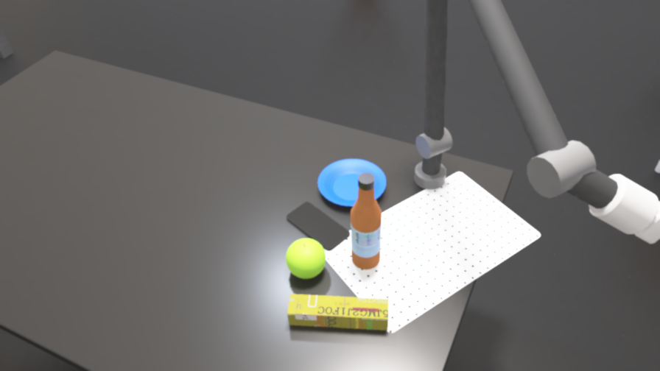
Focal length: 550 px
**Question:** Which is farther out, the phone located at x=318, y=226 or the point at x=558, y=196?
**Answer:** The point at x=558, y=196.

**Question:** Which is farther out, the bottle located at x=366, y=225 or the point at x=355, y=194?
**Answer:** The point at x=355, y=194.

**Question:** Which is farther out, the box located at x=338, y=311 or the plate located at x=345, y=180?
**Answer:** The plate.

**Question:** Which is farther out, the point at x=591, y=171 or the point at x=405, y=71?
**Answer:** The point at x=405, y=71.

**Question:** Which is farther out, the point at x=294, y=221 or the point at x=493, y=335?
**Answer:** The point at x=493, y=335.

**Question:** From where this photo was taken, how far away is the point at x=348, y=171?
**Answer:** 1.3 meters.

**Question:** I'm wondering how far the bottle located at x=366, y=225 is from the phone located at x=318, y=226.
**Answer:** 0.2 meters.

